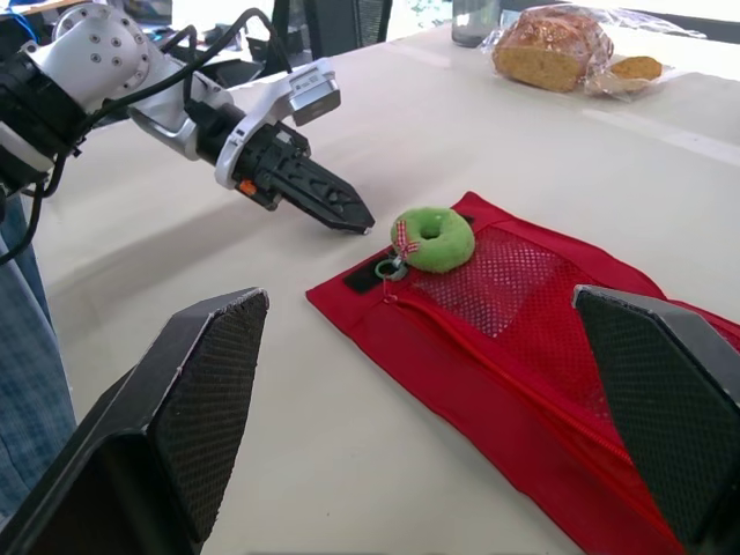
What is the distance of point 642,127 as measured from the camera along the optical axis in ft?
1.561

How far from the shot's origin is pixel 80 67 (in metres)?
0.303

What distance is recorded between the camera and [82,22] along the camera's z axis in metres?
0.298

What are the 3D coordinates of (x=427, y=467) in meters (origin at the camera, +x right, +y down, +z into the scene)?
(0.028, 0.096, 0.225)

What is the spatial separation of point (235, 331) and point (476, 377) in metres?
0.198

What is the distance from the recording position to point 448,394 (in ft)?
0.827

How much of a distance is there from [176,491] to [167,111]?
0.337 meters

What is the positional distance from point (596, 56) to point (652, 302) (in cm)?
56.1

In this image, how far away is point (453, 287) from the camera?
30.8 cm

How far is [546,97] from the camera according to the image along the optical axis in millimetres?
549

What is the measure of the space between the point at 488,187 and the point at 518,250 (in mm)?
100

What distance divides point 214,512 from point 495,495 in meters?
0.177

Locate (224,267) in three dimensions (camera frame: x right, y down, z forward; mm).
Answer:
(-116, -7, 358)

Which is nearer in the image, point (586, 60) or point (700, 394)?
point (700, 394)

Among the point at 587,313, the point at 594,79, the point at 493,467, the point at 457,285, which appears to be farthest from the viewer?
the point at 594,79

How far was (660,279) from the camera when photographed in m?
0.304

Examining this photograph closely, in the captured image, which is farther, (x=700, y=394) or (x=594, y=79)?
(x=594, y=79)

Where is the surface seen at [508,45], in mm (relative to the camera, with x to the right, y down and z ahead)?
(174, -291, 565)

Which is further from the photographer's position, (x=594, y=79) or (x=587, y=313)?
(x=594, y=79)

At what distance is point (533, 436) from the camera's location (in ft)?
0.746

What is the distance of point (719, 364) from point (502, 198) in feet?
1.124

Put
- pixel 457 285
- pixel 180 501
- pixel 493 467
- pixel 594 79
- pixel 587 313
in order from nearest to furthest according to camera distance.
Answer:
1. pixel 180 501
2. pixel 587 313
3. pixel 493 467
4. pixel 457 285
5. pixel 594 79

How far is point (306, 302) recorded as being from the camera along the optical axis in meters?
0.321
